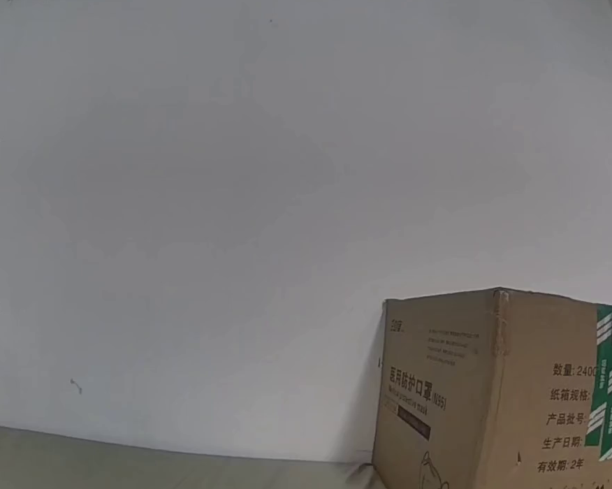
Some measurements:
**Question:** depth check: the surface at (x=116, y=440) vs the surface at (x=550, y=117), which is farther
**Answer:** the surface at (x=550, y=117)

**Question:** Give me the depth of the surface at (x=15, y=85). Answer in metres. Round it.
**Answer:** 1.18 m

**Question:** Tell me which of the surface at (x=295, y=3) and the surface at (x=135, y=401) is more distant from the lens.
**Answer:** the surface at (x=295, y=3)

